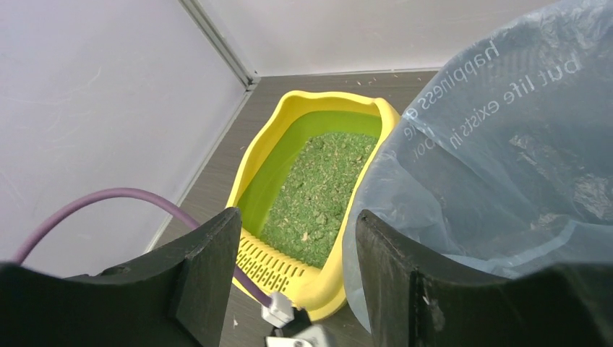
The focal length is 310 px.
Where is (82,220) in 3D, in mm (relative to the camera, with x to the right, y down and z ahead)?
(-493, 96, 694)

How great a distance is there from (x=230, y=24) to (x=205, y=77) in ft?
0.530

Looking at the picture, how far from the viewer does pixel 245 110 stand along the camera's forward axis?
0.887 meters

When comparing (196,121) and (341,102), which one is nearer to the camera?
(341,102)

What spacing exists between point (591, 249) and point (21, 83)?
84.1 centimetres

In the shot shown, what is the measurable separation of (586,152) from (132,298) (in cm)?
30.6

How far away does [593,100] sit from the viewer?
0.225m

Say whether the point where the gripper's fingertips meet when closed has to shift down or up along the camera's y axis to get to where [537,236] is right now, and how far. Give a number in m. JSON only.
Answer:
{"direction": "down", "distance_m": 0.030}

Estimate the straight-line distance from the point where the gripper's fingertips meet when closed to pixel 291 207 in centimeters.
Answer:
45.3

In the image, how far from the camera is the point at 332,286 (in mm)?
396

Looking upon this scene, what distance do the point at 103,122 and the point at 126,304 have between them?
77.8 cm

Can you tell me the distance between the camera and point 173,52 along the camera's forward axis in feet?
2.628

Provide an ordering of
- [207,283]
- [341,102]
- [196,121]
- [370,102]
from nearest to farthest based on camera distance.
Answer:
[207,283] < [370,102] < [341,102] < [196,121]

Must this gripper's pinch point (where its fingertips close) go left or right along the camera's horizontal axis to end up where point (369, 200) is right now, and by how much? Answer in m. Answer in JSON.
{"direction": "right", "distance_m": 0.045}

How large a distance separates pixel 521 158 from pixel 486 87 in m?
0.065

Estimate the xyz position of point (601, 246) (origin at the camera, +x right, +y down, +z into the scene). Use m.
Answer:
(0.207, 0.048, 0.214)

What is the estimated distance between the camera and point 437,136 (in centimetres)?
23.3

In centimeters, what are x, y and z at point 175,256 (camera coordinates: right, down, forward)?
(-3.5, 2.2, 8.6)

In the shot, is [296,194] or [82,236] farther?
[82,236]

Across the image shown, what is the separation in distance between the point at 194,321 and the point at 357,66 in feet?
2.501

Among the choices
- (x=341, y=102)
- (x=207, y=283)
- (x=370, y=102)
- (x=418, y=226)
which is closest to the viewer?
(x=207, y=283)

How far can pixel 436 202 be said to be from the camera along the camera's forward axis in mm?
216

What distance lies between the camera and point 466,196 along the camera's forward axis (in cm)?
24.5

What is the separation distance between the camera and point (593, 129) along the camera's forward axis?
229mm

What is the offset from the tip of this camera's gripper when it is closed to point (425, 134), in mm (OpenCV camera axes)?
(93, -50, 80)

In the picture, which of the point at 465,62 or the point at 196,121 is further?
the point at 196,121

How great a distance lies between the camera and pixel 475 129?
244 mm
